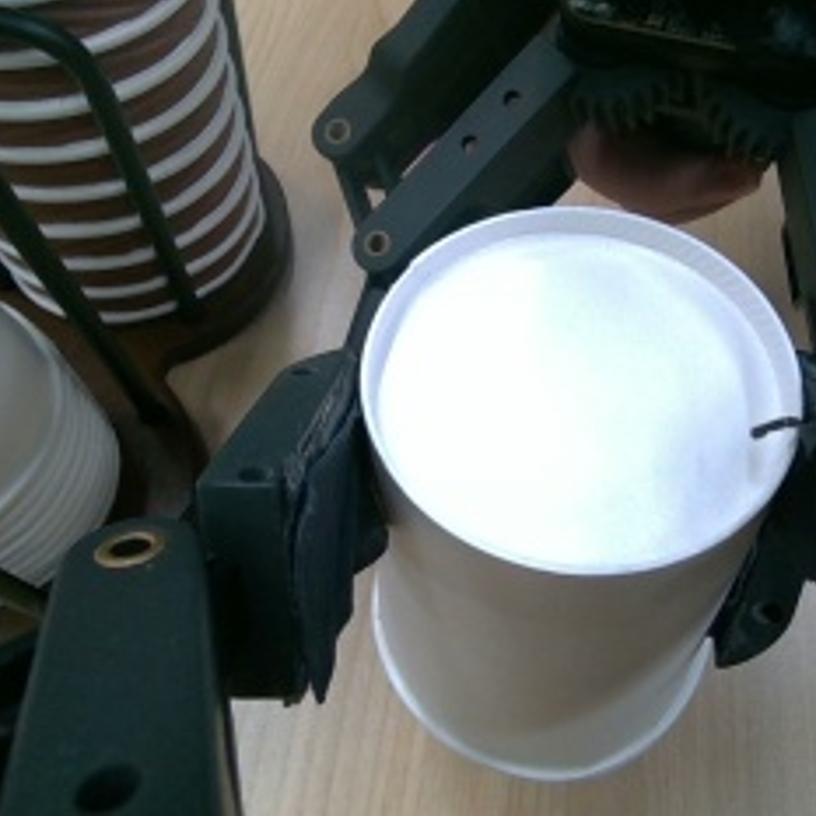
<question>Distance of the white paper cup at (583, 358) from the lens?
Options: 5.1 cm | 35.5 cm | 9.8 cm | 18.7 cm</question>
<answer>9.8 cm</answer>
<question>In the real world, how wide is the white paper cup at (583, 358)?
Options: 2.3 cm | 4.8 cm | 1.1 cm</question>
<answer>4.8 cm</answer>
